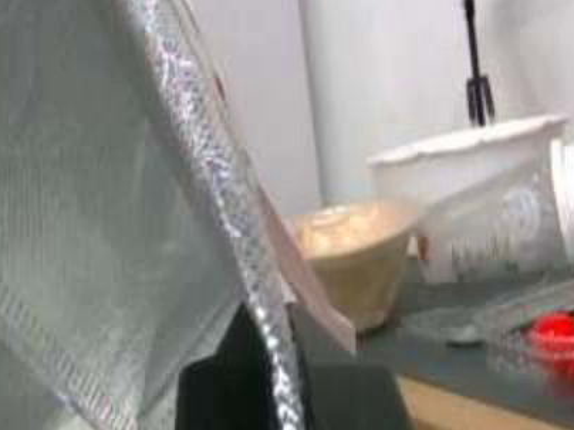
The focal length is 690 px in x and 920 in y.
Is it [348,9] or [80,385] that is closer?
[80,385]

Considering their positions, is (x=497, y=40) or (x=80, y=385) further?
(x=497, y=40)

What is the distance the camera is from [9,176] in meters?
0.201

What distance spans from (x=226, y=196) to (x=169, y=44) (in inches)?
1.14

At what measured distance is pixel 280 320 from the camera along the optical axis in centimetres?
12.1

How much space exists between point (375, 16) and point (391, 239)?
0.928 metres

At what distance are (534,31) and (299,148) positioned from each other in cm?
55.5

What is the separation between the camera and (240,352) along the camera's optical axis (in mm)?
124

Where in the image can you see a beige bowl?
(355, 244)

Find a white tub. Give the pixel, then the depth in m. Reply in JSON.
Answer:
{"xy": [441, 169], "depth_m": 0.744}

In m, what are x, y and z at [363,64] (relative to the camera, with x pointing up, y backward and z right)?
(0.224, -1.458, 0.148)

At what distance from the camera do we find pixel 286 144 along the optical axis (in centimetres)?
153.2

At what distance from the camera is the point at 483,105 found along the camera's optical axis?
1.022m

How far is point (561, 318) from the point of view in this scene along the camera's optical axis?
411mm

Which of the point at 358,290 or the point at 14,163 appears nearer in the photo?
the point at 14,163

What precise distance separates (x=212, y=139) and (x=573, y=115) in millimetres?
1030

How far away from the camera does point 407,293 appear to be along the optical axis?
25.64 inches

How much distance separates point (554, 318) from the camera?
0.414 m

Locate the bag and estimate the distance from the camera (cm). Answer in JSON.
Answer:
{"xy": [2, 189], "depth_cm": 20.3}

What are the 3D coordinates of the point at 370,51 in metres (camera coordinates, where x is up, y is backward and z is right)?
(0.239, -1.433, 0.159)
